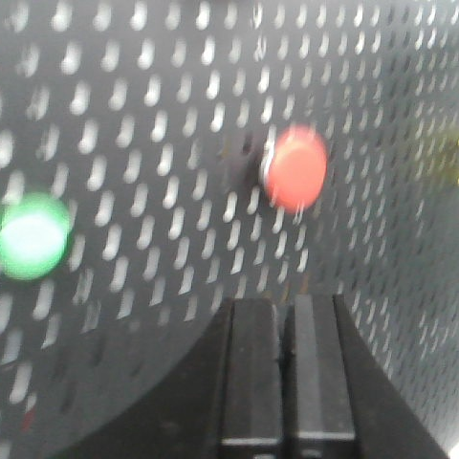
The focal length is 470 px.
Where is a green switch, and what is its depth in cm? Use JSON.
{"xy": [30, 246], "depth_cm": 18.0}
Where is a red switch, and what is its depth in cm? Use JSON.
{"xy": [294, 166], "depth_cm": 24.0}
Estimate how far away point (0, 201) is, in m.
0.182
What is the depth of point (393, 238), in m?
0.348
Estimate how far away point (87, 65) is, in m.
0.193
